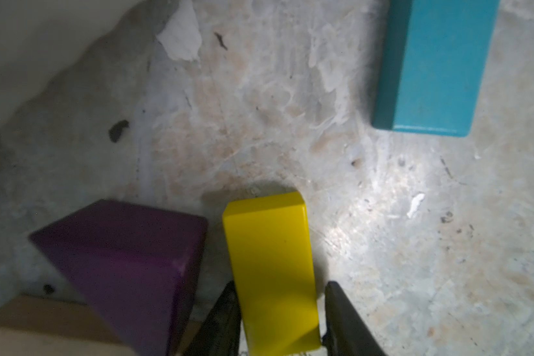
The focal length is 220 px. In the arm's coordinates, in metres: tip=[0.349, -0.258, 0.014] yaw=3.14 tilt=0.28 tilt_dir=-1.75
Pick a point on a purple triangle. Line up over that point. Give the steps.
Purple triangle: pixel (125, 250)
Spot straight below the gripper: (282, 289)
Gap right in the image ≈ -0.047 m
Gap up in the image ≈ 0.034 m
Image right, in the arm's axes = (cos(yaw), sin(yaw)) = (cos(3.14), sin(3.14)) = (-1.000, 0.002)
Image up, in the arm's axes = (-sin(yaw), cos(yaw)) = (-0.002, -1.000)
Move = gap right × image right + gap up × image up = -0.047 × (-1.000, 0.002) + 0.034 × (-0.002, -1.000) = (0.047, -0.034) m
New position = tip + move = (0.349, -0.258) + (0.047, -0.034) = (0.396, -0.292) m
Length of the move = √(0.047² + (-0.034)²) = 0.058 m
Lined up already (within 0.02 m)? 0.058 ≥ 0.02, so no
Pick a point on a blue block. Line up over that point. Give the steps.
Blue block: pixel (444, 3)
Spot straight below the gripper: (282, 289)
Gap right in the image ≈ 0.050 m
Gap up in the image ≈ 0.101 m
Image right, in the arm's axes = (cos(yaw), sin(yaw)) = (cos(3.14), sin(3.14)) = (-1.000, 0.002)
Image up, in the arm's axes = (-sin(yaw), cos(yaw)) = (-0.002, -1.000)
Move = gap right × image right + gap up × image up = 0.050 × (-1.000, 0.002) + 0.101 × (-0.002, -1.000) = (-0.050, -0.101) m
New position = tip + move = (0.349, -0.258) + (-0.050, -0.101) = (0.299, -0.359) m
Length of the move = √((-0.050)² + (-0.101)²) = 0.113 m
Lined up already (within 0.02 m)? 0.113 ≥ 0.02, so no
